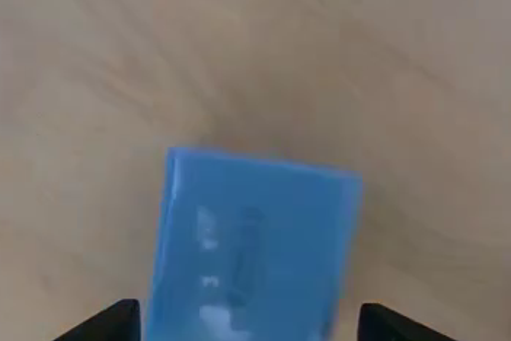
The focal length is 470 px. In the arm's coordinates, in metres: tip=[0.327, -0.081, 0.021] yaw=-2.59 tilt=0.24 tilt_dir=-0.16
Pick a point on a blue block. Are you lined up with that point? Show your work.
Blue block: pixel (252, 270)
Where the gripper would land: (247, 320)
Offset right in the image: about 0.001 m
Offset up in the image: about 0.013 m
Image right, in the arm's axes = (cos(yaw), sin(yaw)) = (cos(-2.59), sin(-2.59)) = (-0.852, -0.524)
Image up, in the arm's axes = (-sin(yaw), cos(yaw)) = (0.524, -0.852)
Move = offset right * image right + offset up * image up = 0.001 * (-0.852, -0.524) + 0.013 * (0.524, -0.852) = (0.006, -0.012) m
New position = tip + move = (0.327, -0.081) + (0.006, -0.012) = (0.333, -0.093) m
Distance to move = sqrt(0.006^2 + (-0.012)^2) = 0.013 m
Lined up (within 0.02 m)? 0.013 < 0.02, so yes
